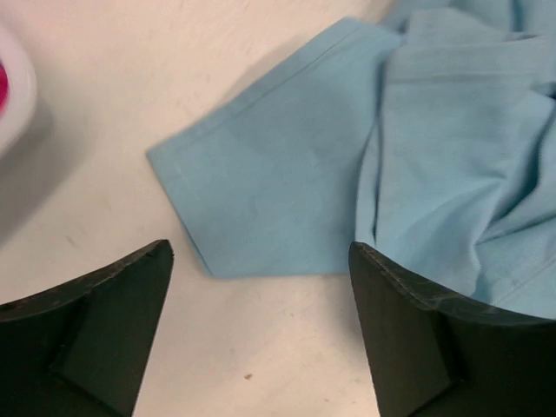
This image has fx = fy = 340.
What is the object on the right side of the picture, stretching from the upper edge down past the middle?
It is a piece of light blue fabric, lying partly flat and partly bunched up.
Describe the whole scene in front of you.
My two dark gripper fingers reach in from the bottom of the view over a pale surface. Light blue fabric lies ahead, smooth on one side and crumpled on the other. Part of a white rounded object with a pinkish-red area shows at the left edge.
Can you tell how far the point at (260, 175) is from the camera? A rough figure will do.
Around 307 millimetres.
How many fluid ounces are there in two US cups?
There are 16 US fluid ounces in two US cups.
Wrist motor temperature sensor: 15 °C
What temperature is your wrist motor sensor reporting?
My wrist motor sensor is reporting 15 °C.
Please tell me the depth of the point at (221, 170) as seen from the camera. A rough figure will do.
Around 304 millimetres.
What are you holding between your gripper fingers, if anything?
Nothing that I can see.
